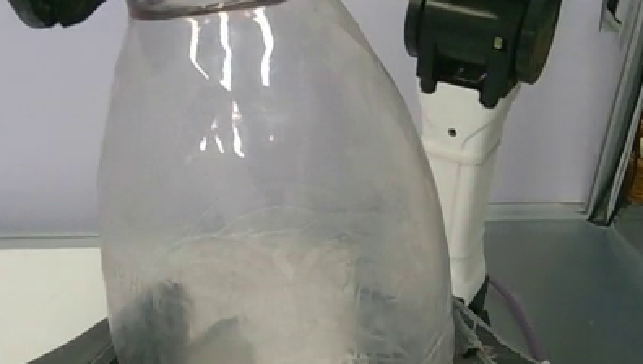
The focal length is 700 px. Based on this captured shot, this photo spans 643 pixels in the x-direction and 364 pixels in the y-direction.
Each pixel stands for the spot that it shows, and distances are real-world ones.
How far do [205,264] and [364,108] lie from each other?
29 millimetres

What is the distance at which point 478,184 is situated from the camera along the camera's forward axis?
0.53m

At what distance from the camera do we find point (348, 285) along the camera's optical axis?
0.09 m

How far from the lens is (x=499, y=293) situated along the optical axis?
81.0 centimetres

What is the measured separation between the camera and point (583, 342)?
747 millimetres

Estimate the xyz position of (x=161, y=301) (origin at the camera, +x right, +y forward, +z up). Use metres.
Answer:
(-0.022, 0.095, -0.016)

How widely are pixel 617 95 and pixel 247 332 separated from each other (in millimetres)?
836

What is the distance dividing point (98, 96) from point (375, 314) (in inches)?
32.53

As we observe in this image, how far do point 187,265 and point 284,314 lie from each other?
1.4cm

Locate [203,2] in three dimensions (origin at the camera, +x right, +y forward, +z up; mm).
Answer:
(-14, 86, 22)

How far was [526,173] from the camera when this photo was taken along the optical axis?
934 millimetres

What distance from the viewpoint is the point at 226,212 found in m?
0.09

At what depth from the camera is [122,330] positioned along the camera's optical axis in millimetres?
101

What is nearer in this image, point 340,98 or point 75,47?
point 340,98

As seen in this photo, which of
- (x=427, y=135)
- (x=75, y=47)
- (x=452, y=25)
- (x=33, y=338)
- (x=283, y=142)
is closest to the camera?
(x=283, y=142)

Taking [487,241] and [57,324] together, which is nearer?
[57,324]

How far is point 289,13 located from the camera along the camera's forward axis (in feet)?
0.29

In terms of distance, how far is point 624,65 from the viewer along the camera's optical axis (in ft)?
2.69

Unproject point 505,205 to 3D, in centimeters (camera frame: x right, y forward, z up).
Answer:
(25.0, 94.9, -3.3)

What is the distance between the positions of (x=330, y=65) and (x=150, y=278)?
0.04m

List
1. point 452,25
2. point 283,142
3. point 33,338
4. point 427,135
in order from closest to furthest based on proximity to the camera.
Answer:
point 283,142, point 452,25, point 427,135, point 33,338

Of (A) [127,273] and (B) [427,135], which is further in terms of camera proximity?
(B) [427,135]

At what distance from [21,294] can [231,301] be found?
0.82 metres
